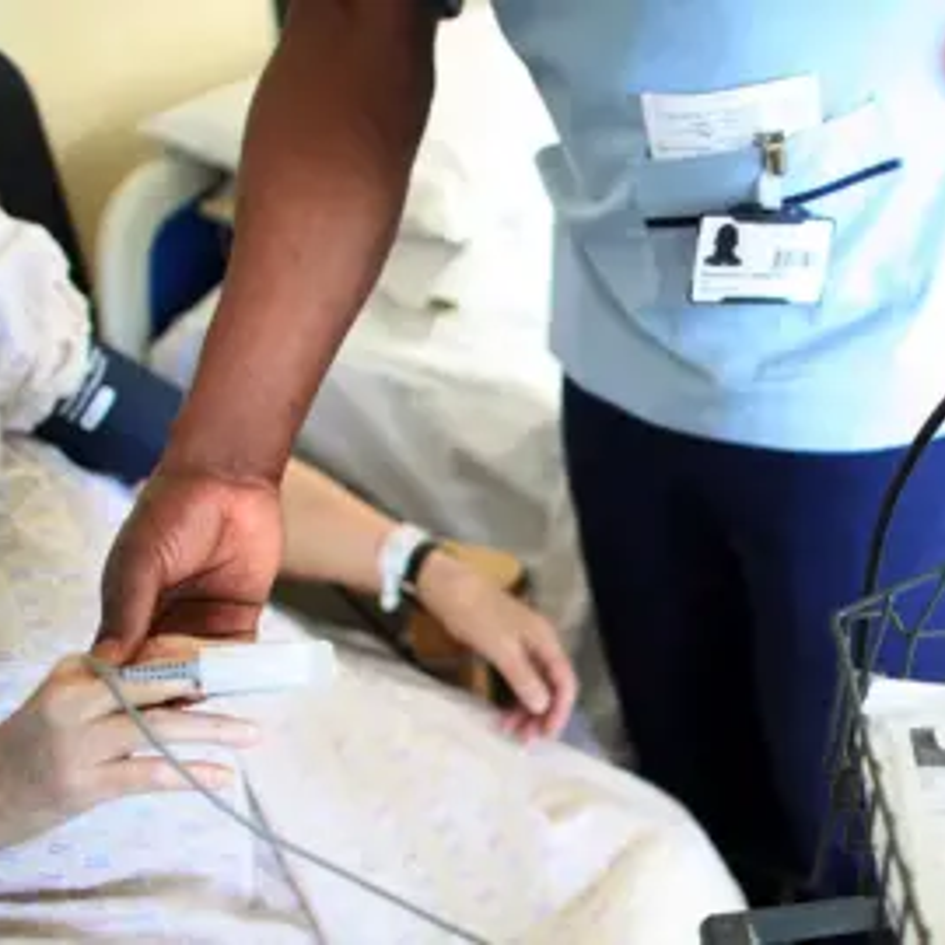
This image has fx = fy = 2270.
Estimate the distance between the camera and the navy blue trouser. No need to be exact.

Around 1.6 m.

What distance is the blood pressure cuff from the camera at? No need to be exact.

Around 1.7 m.

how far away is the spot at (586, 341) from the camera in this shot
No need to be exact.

Around 1.5 m.

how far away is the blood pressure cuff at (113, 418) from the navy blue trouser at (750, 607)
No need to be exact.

Around 0.5 m.

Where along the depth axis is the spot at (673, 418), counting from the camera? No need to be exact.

Around 1.5 m.

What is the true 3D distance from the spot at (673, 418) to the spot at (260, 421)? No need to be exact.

Around 0.3 m.

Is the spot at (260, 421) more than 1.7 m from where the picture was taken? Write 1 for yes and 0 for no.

0

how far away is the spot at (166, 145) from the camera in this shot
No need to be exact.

Around 2.0 m.

